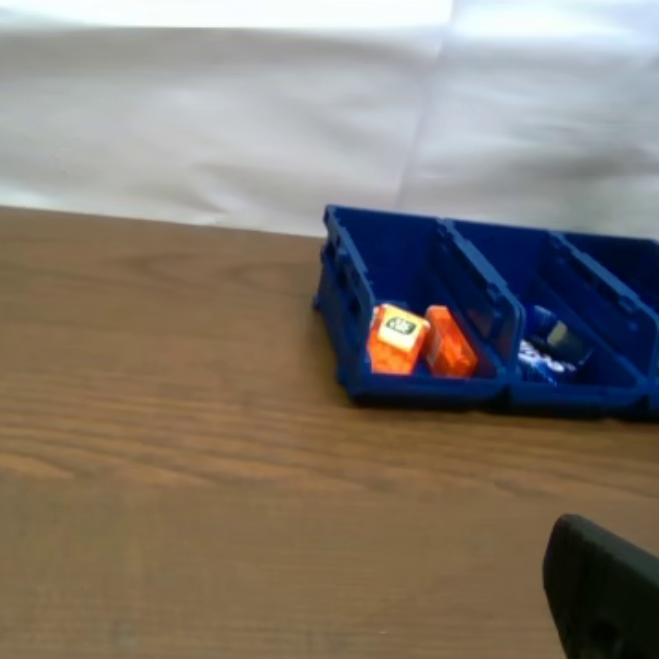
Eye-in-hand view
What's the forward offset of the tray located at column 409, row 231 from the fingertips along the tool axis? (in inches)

16.0 inches

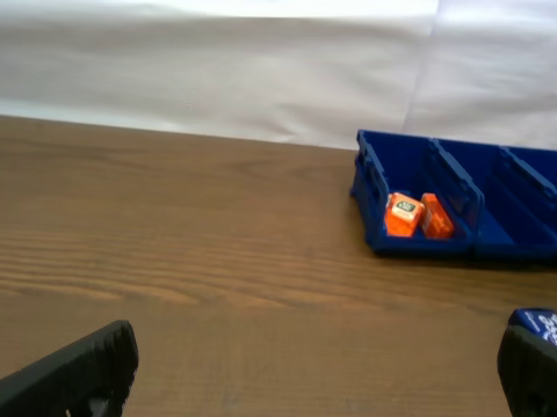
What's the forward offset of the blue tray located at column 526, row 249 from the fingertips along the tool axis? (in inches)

10.7 inches

